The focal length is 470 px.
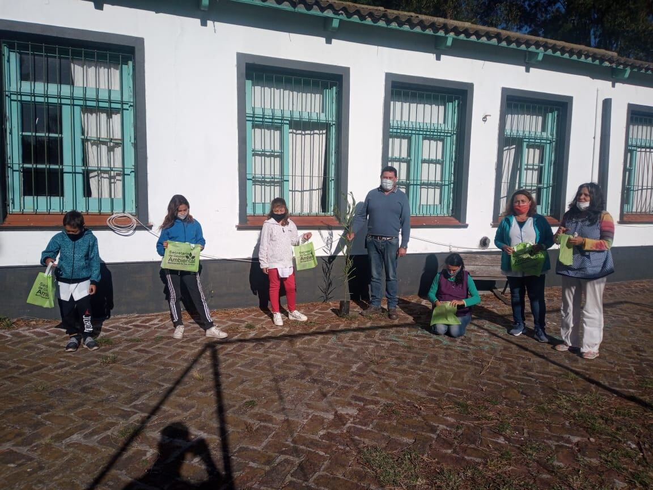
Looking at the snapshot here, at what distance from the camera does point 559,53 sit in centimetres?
804

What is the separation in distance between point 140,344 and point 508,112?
718 cm

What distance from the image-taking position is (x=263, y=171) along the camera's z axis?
23.3 ft

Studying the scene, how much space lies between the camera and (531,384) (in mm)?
4340

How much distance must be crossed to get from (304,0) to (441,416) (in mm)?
5482

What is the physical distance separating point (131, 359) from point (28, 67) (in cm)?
393

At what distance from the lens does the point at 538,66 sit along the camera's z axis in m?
8.27

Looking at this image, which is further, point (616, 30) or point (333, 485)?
point (616, 30)

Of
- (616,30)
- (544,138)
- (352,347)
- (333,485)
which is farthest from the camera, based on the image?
(616,30)

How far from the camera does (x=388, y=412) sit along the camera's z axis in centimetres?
374

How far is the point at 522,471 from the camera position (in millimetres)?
2988

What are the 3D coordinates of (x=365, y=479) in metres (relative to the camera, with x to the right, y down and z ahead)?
(0.24, 1.44, 2.89)

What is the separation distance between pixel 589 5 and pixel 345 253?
11.1m

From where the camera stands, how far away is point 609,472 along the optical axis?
3.00 meters

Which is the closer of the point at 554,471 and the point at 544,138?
the point at 554,471

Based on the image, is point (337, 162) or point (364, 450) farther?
point (337, 162)

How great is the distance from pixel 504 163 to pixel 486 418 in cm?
605

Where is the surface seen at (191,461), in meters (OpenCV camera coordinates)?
(-0.87, 1.41, 3.04)

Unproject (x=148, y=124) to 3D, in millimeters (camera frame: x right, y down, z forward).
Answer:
(-2318, -1571, 6109)

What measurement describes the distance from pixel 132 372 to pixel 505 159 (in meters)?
7.18

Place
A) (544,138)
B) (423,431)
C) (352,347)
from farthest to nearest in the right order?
(544,138)
(352,347)
(423,431)

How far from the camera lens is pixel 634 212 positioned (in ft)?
31.9

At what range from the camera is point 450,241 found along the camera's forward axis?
7.95 meters
